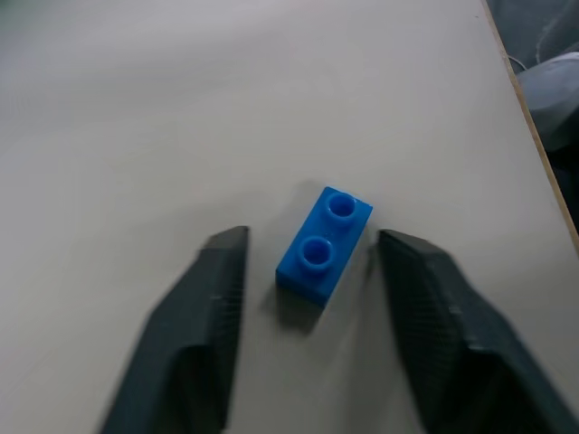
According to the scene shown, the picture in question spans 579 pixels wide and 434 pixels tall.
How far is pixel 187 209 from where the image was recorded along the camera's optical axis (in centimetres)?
10.8

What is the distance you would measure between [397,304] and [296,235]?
0.108 feet

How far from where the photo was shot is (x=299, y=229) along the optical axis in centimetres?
9.6

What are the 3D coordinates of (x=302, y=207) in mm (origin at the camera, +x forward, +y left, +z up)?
(108, -4, 3)

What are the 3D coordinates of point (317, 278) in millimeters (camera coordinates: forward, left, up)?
(90, -7, -15)

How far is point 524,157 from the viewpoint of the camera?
0.117m

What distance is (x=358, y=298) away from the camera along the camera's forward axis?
0.096 m

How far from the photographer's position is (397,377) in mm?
86

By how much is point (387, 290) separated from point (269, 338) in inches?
1.34

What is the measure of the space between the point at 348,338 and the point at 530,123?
0.333ft

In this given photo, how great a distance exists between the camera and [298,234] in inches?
3.76

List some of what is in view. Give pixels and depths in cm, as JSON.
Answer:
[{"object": "blue brick", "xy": [325, 246], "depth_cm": 9.2}]

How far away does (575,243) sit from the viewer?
0.100 metres

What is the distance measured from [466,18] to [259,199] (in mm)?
131

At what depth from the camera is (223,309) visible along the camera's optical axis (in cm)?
7.0
